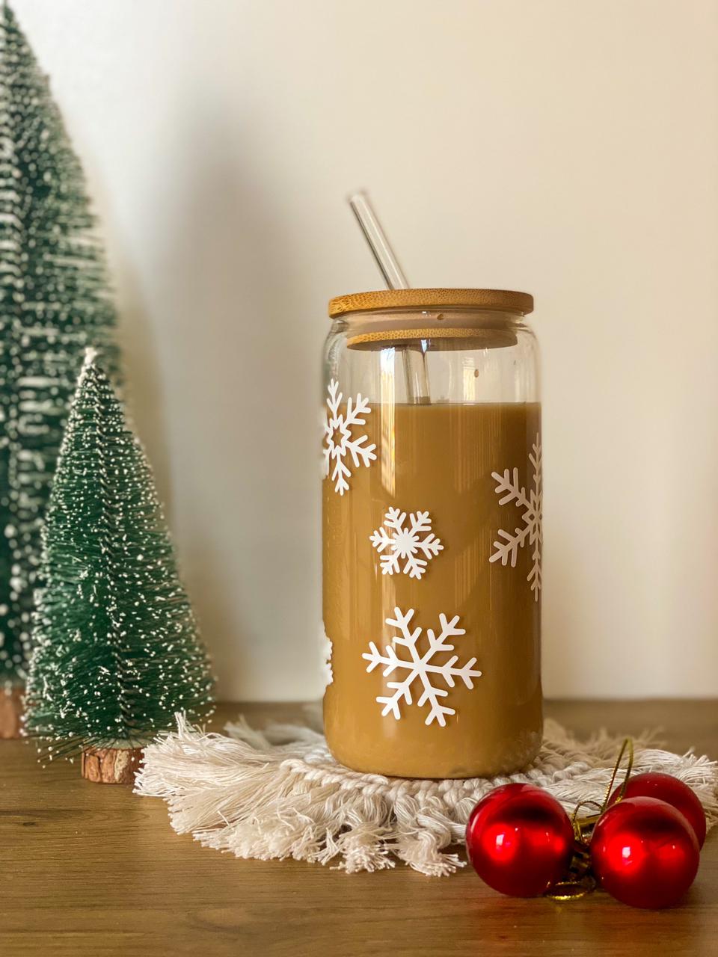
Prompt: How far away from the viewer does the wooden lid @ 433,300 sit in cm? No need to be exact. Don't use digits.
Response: forty-three centimetres

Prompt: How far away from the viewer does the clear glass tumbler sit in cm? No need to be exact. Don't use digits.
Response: forty-three centimetres

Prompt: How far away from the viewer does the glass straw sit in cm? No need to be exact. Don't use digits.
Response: fifty-three centimetres

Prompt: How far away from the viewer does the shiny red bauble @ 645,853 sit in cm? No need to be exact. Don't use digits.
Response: thirty-seven centimetres

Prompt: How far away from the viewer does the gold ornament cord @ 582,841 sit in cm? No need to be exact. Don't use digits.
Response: forty centimetres

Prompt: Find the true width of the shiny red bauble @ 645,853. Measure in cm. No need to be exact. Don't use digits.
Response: three centimetres

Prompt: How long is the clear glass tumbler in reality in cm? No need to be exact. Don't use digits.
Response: fifteen centimetres

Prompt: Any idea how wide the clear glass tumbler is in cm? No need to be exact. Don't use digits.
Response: seven centimetres

